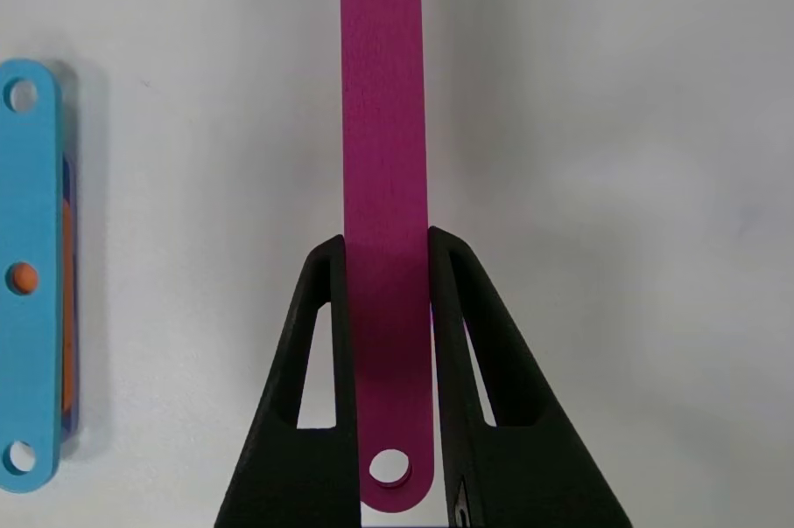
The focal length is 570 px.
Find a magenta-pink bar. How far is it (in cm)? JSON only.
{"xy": [387, 218], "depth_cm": 12.8}
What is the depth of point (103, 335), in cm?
16.7
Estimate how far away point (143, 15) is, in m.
0.162
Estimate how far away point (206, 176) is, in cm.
16.3
